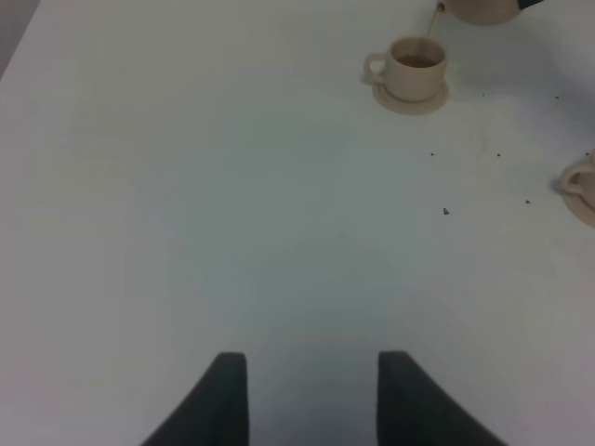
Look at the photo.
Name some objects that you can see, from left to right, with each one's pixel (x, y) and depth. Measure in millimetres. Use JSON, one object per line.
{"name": "beige saucer", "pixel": [381, 94], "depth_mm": 551}
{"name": "beige cup", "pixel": [415, 70], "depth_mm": 511}

